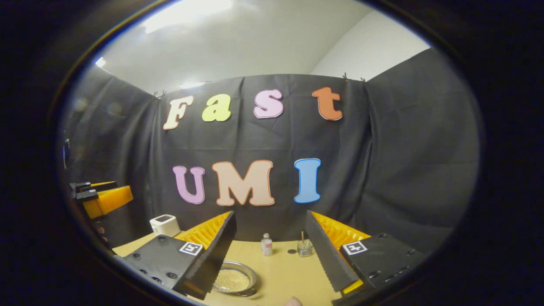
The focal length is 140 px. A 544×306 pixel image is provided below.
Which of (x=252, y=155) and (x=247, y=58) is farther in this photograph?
(x=247, y=58)

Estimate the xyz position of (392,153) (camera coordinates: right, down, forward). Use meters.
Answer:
(0.702, -0.003, 0.587)

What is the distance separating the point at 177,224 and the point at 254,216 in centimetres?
61.2

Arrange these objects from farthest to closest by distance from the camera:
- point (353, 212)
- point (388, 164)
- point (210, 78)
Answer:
1. point (210, 78)
2. point (353, 212)
3. point (388, 164)

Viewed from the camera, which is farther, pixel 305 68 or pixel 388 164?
pixel 305 68

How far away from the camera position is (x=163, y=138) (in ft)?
2.860

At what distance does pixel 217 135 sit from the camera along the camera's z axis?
838 mm

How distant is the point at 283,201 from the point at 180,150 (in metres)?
0.806

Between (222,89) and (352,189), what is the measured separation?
1.206 m

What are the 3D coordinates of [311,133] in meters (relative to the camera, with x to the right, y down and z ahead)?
(0.235, -0.131, 0.799)

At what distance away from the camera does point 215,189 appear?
797 millimetres

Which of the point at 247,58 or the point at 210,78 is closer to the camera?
the point at 247,58

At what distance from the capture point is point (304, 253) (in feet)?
1.830

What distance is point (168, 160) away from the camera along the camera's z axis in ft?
2.768

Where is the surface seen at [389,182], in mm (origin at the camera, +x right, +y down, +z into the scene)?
(670, 185, 564)

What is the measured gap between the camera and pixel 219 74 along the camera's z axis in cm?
216.2

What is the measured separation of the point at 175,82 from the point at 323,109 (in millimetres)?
3085

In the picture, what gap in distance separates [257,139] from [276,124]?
6.02 inches

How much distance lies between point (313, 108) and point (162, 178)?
126.1cm

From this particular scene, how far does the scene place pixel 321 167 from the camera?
78.0 cm

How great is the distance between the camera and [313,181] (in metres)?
0.771

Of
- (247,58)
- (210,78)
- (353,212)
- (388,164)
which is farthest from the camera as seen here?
(210,78)

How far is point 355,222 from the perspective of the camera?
2.396 ft
